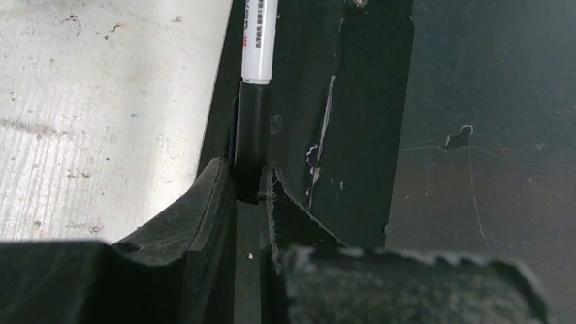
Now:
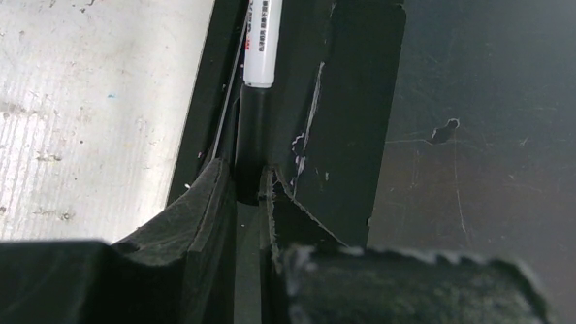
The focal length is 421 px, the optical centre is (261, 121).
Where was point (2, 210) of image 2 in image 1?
[37, 225]
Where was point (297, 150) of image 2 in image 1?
[311, 161]
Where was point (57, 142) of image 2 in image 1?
[85, 160]
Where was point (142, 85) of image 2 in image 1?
[162, 104]
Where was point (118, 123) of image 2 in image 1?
[141, 141]
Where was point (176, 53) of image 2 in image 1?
[193, 73]
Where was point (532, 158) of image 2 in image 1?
[551, 162]
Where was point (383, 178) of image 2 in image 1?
[398, 186]
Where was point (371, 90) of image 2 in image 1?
[383, 100]
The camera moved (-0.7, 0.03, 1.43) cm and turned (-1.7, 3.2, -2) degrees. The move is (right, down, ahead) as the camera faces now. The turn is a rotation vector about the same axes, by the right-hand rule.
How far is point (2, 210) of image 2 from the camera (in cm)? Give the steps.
Match in image 1: (37, 225)
Lens distortion: small
Corrected for the turn = (37, 225) rotated by (1.7, -3.2, 2) degrees = (4, 207)
Disparity in y = 207 − 210 = -3 px, too small to triangulate
Estimated depth ≈ 24.8 cm
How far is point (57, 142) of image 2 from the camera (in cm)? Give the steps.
Match in image 1: (85, 160)
Lens distortion: small
Corrected for the turn = (85, 160) rotated by (1.7, -3.2, 2) degrees = (56, 142)
Disparity in x = 56 − 57 = -1 px, too small to triangulate
Estimated depth ≈ 26.1 cm
